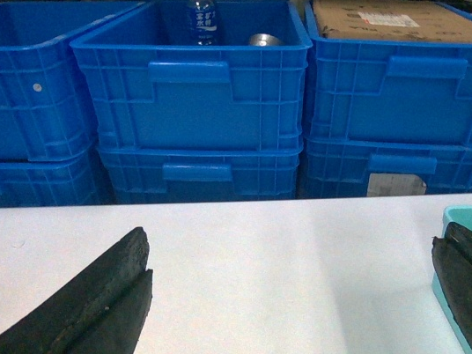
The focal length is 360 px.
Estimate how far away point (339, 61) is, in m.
0.497
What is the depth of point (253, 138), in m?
0.523
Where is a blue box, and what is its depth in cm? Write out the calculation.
Location: (165, 93)
Edge pixels: (84, 74), (304, 74)
Apparent size = 304 − 84 = 220 px
Physical size ≈ 28.8 cm
Depth = focal length × physical size ÷ apparent size = 360 × 28.8 ÷ 220 = 47.1 cm
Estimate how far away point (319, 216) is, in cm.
48.8
